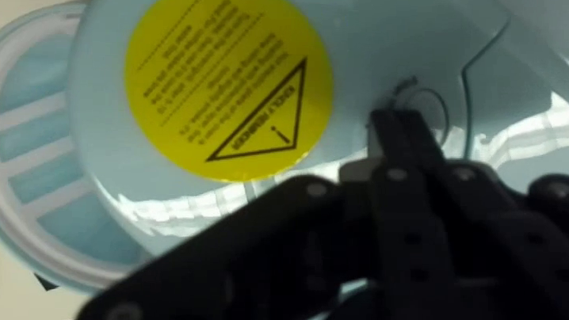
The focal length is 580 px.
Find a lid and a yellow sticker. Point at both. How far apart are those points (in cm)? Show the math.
Lid: at (34, 199), depth ≈ 23.0 cm
Yellow sticker: at (228, 72), depth ≈ 17.5 cm
Offset across the image ≈ 9.6 cm
Depth offset = 23.0 − 17.5 = 5.5 cm
Straight-line distance = √(offset across the image² + depth offset²) = √(9.6² + 5.5²) = 11.1 cm
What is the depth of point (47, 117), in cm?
23.1
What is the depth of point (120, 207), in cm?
19.6
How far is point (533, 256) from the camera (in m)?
0.09
